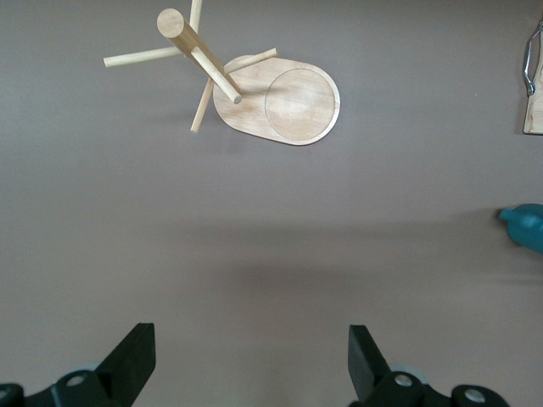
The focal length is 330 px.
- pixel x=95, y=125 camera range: 0.593 metres
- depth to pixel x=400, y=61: 0.547 metres
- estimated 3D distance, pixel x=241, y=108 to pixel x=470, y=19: 0.402 metres
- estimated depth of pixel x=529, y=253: 0.581 metres
